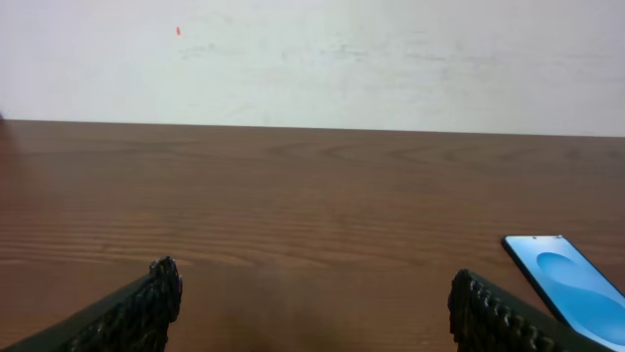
Q1. Say how the jaws should travel, in their own frame, to arrive at the phone located at column 584, row 301. Measure in mm.
A1. right: 246, down: 155 and forward: 136

